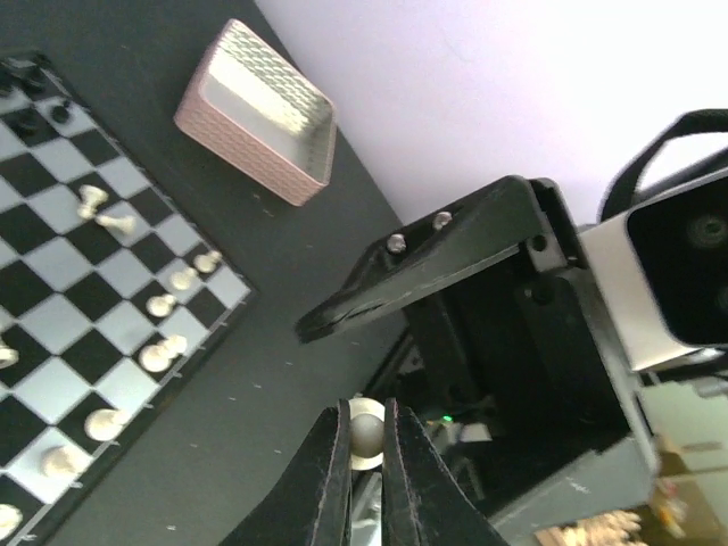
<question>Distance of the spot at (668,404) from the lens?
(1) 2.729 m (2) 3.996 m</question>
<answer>(1)</answer>
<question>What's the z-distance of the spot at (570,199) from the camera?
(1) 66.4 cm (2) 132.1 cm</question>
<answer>(1)</answer>
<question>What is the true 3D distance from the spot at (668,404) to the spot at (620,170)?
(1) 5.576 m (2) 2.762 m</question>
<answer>(2)</answer>
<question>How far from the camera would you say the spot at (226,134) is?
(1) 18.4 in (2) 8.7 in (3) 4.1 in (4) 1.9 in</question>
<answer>(1)</answer>
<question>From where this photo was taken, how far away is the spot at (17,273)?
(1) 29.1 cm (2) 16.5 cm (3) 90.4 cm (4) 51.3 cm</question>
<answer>(1)</answer>
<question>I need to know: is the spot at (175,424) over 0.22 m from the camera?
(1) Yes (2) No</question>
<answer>(1)</answer>
